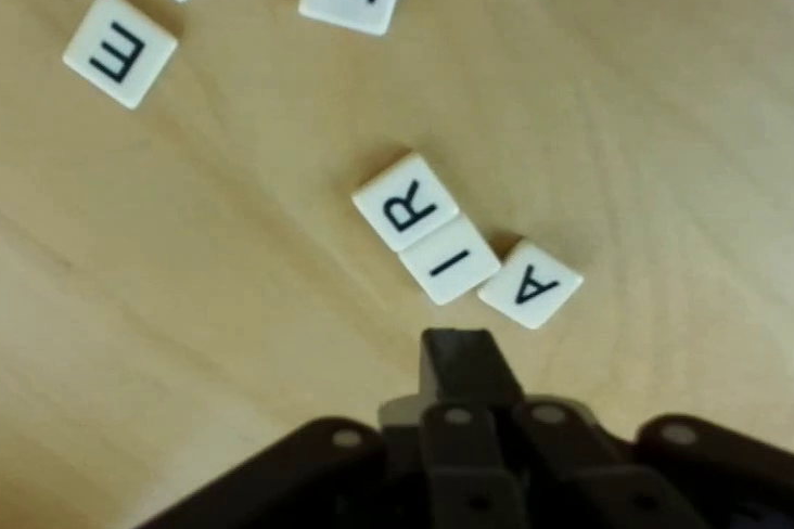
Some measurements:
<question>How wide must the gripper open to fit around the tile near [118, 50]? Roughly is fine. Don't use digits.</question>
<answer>Two centimetres</answer>
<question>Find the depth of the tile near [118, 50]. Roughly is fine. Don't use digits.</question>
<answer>Seventeen centimetres</answer>
